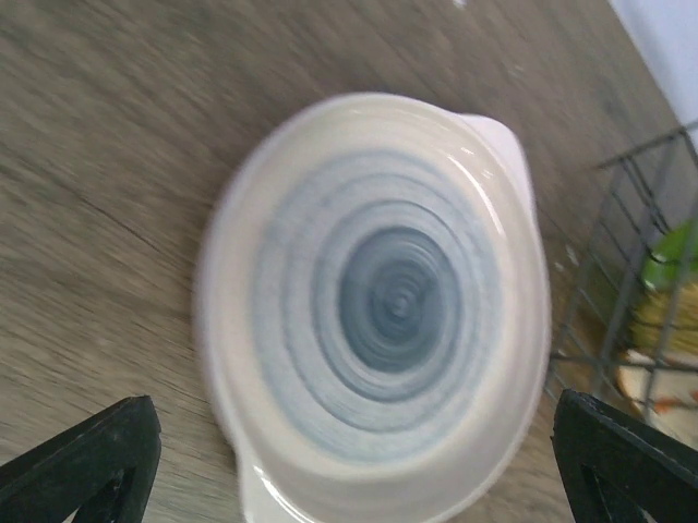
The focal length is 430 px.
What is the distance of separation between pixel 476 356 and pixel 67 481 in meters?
0.193

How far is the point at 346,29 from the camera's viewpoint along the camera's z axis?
0.680 ft

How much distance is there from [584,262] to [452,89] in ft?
0.530

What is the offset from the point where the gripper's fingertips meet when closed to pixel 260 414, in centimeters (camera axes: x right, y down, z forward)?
(-3.6, 2.1, 6.5)

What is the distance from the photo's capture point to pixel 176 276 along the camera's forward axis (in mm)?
156

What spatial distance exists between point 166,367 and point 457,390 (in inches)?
5.41

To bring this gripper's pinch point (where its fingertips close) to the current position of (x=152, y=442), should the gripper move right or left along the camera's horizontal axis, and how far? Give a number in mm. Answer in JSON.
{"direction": "left", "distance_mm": 44}

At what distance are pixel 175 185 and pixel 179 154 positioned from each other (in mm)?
12

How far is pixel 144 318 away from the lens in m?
0.149

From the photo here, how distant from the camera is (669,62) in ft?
1.277

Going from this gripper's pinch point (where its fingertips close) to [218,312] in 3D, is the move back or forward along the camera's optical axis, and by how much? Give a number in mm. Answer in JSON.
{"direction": "forward", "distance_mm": 58}

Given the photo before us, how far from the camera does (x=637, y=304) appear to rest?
12.82 inches

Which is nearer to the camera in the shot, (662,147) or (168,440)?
(168,440)

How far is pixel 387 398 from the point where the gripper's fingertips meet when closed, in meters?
0.100

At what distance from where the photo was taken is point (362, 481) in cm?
17.9

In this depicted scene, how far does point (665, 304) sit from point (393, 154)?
23.1 centimetres

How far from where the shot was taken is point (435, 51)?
241mm

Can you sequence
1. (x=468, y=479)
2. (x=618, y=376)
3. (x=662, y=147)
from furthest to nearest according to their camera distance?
(x=662, y=147), (x=618, y=376), (x=468, y=479)

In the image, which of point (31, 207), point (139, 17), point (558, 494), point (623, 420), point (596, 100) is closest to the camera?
point (623, 420)

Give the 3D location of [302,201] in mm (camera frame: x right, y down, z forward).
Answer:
(-21, -27, 177)

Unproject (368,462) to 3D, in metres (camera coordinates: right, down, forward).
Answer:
(0.006, 0.085, 0.183)

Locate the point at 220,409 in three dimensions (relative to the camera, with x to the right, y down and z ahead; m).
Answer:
(-0.045, 0.048, 0.143)

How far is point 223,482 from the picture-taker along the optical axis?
16.0 centimetres

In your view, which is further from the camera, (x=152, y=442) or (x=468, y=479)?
(x=468, y=479)

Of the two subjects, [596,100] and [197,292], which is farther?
[596,100]

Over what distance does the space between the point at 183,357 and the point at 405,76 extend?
17.6cm

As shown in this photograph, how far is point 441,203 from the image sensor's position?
217 millimetres
